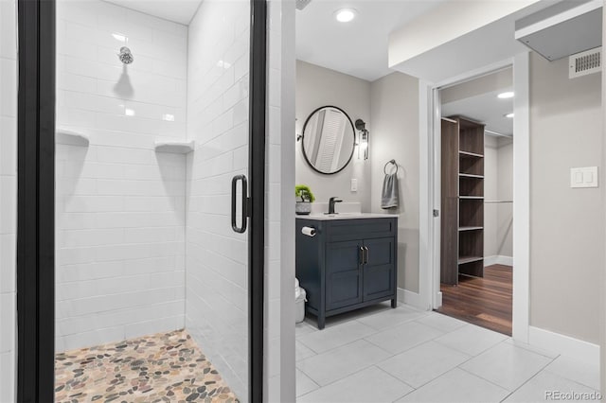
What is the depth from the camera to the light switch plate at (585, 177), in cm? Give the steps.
Edges: (570, 177), (598, 177)
Actual size across the view ≈ 17.4 cm
Size in pixels = 598 − 570 = 28 px
Focal length ≈ 330 px
Depth = focal length × actual size ÷ size in pixels = 330 × 17.4 ÷ 28 = 205.1 cm
